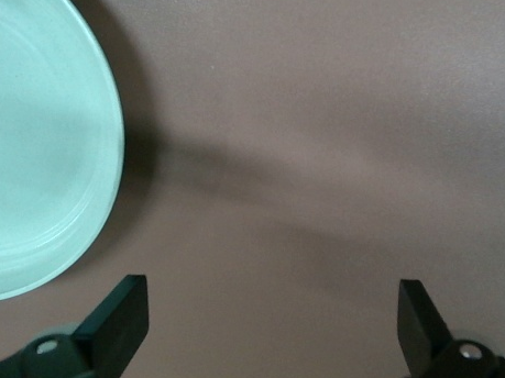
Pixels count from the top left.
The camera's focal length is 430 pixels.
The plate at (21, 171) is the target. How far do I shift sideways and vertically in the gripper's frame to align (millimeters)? Left 145 mm, up 39 mm.
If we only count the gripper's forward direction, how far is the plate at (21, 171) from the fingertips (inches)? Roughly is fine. 3 in.
